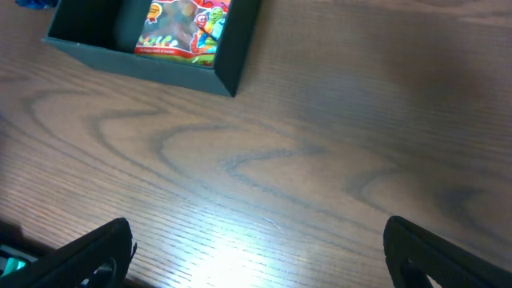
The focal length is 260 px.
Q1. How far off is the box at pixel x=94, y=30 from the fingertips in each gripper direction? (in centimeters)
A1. 20.3 centimeters to the left / 6.5 centimeters up / 28.2 centimeters forward

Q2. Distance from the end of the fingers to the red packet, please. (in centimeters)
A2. 29.6 centimeters

